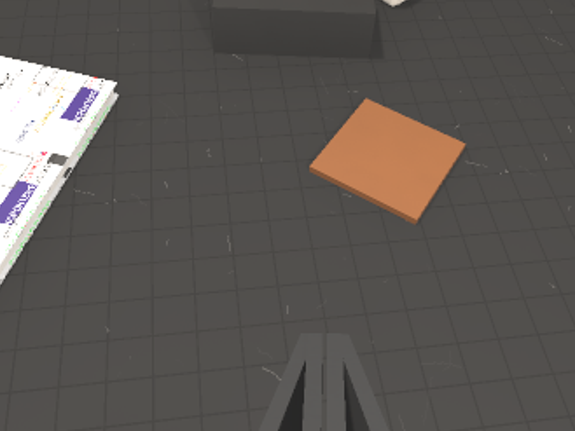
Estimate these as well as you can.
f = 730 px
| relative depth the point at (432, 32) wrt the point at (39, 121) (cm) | 7.1 |
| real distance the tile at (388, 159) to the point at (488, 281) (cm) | 7.8 |
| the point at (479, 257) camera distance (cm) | 33.3 |
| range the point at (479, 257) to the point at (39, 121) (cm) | 22.1 |
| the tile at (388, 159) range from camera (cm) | 36.2 |
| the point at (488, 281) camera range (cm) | 32.5 |
